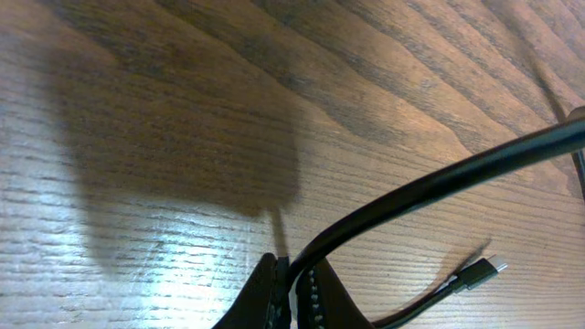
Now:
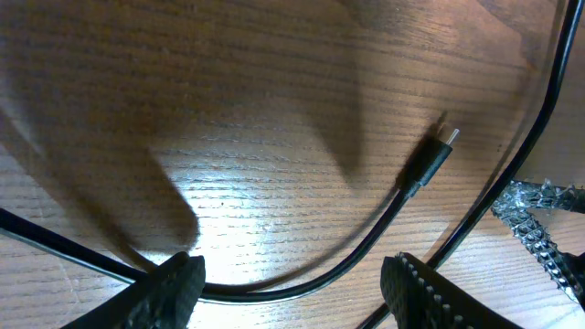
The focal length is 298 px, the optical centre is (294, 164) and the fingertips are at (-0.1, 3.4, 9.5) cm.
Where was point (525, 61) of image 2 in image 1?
[568, 191]
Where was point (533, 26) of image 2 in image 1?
[574, 171]
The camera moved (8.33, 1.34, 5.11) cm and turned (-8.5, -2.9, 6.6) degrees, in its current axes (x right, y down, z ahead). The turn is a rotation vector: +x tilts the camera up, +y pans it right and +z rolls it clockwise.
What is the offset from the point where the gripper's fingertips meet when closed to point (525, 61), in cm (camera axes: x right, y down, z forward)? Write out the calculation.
Match in image 1: (568, 191)
Lens distortion: small
Corrected for the turn = (568, 191) rotated by (8.5, 2.9, -6.6) degrees = (598, 113)
Shift in x = 598 - 525 = 73 px
Pixels from centre = 598 - 294 = 304 px
Depth = (focal length · move right - pixels from centre · move ahead) / shift = (298 · 8.33 - 304 · 5.11) / 73 = (2482.34 - 1553.44) / 73 = 928.9 / 73 = 12.7 cm
Right of the camera ≈ 10.0 cm
Down from the camera ≈ -4.5 cm
From the fingertips = (right, down, depth) - fingertips = (10.0, -4.5, 12.7) - (-0.1, 3.4, 9.5) = (10.1, -7.9, 3.2) cm
Between the fingers? no
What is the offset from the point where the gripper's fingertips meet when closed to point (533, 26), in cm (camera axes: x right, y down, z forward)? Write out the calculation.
Match in image 1: (574, 171)
Lens distortion: small
Corrected for the turn = (574, 171) rotated by (8.5, 2.9, -6.6) degrees = (605, 90)
Shift in x = 605 - 533 = 72 px
Pixels from centre = 605 - 294 = 311 px
Depth = (focal length · move right - pixels from centre · move ahead) / shift = (298 · 8.33 - 311 · 5.11) / 72 = (2482.34 - 1589.21) / 72 = 893.13 / 72 = 12.4 cm
Right of the camera ≈ 10.1 cm
Down from the camera ≈ -5.8 cm
From the fingertips = (right, down, depth) - fingertips = (10.1, -5.8, 12.4) - (-0.1, 3.4, 9.5) = (10.2, -9.2, 2.9) cm
Between the fingers? no
